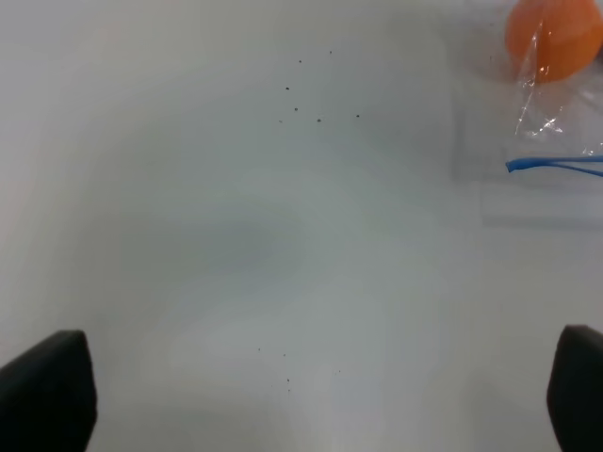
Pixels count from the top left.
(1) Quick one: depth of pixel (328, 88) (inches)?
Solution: Approximately 19.3 inches
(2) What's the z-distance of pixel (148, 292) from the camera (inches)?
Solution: Approximately 15.3 inches
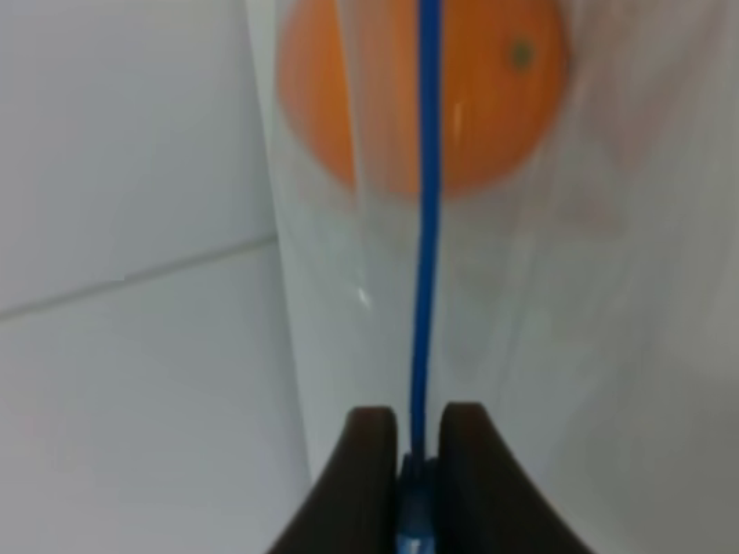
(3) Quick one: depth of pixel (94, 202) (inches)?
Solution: Approximately 16.1 inches
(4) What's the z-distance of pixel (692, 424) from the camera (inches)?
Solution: Approximately 10.8 inches
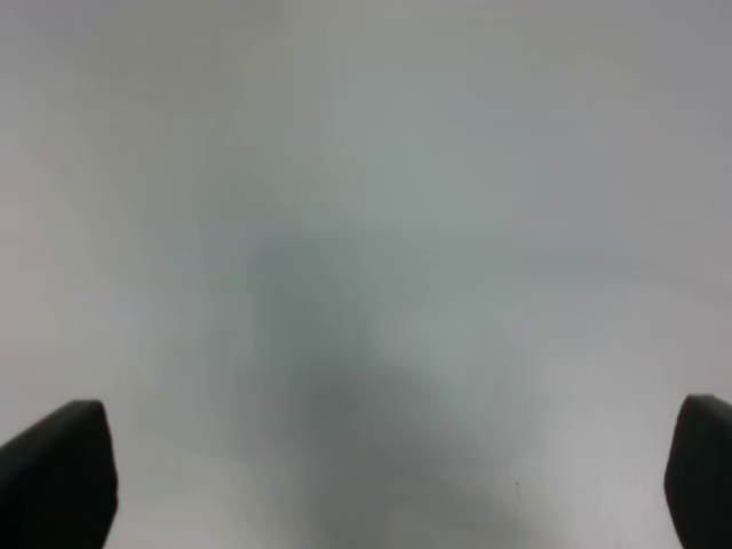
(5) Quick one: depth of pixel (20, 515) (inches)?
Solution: Approximately 3.7 inches
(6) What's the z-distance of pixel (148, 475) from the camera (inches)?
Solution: Approximately 14.8 inches
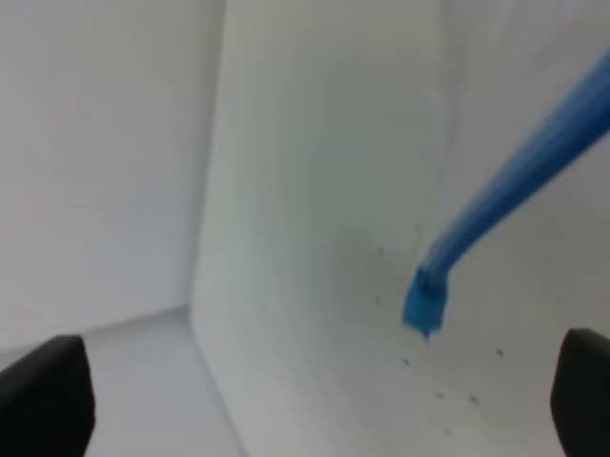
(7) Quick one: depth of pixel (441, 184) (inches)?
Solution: Approximately 11.2 inches
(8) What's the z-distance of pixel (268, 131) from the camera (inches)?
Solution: Approximately 16.7 inches
